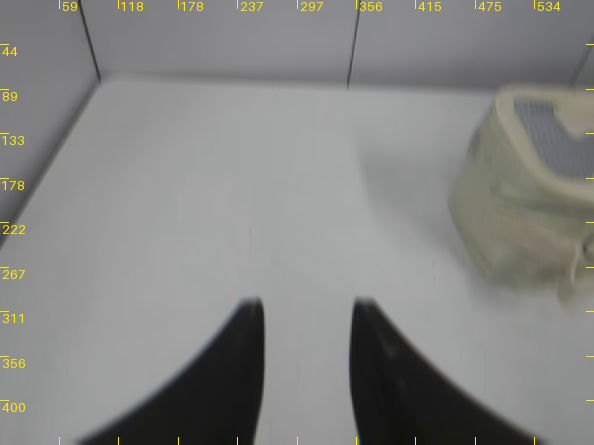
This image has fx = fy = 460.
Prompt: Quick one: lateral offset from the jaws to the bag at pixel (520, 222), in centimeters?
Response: Right: 18.6cm.

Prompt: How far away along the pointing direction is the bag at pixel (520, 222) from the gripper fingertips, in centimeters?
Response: 26.4cm.

